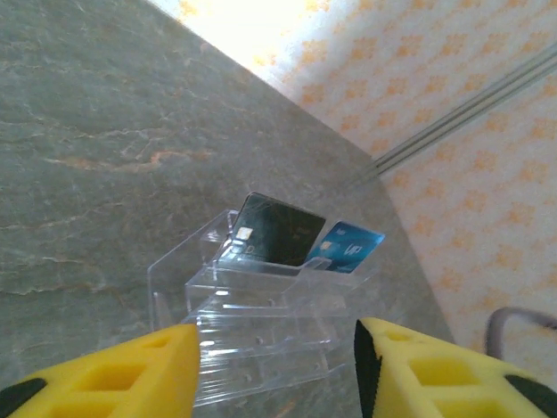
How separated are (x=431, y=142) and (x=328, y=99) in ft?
1.067

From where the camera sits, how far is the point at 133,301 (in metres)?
0.251

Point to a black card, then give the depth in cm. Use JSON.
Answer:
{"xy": [272, 229], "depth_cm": 25.0}

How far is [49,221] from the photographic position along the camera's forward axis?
0.770 feet

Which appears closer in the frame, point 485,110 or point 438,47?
point 438,47

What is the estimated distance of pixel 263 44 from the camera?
1.918 ft

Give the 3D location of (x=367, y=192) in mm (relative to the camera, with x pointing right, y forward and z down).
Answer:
(194, 763, -37)

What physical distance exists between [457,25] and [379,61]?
0.151 m

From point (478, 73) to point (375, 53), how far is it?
277mm

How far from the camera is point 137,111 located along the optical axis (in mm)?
353

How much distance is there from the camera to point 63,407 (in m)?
0.058

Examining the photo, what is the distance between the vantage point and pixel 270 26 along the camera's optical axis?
562mm

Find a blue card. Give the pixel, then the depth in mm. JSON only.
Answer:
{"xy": [348, 247], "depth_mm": 326}

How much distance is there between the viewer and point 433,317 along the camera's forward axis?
68.1 cm

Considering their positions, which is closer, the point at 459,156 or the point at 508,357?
the point at 508,357

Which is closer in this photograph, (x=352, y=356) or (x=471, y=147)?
(x=352, y=356)

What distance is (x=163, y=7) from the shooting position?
1.627 ft

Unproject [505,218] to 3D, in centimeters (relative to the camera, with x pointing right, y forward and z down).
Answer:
(48.6, 74.6, 2.1)

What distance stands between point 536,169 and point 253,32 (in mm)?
636

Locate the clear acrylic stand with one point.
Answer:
(263, 305)
